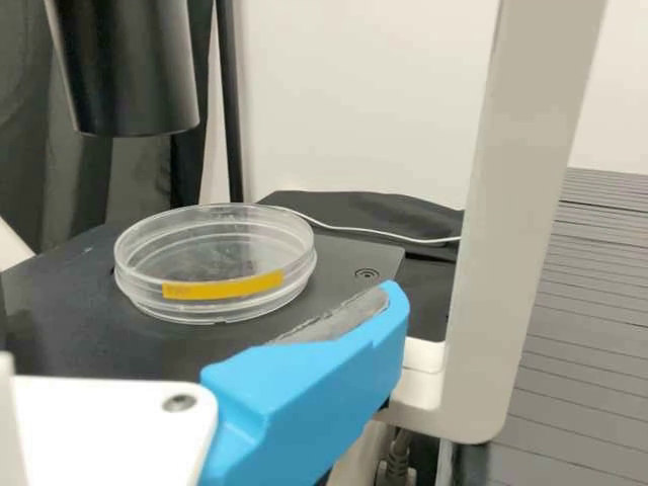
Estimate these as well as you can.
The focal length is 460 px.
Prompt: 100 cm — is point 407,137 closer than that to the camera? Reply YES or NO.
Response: YES.

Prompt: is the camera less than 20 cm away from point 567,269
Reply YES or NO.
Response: NO.

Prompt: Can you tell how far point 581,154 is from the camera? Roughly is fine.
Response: 69 cm.

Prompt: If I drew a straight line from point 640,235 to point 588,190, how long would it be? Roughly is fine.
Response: 13 cm.

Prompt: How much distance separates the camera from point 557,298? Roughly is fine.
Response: 26 cm.

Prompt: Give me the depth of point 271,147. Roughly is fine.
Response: 86 cm.

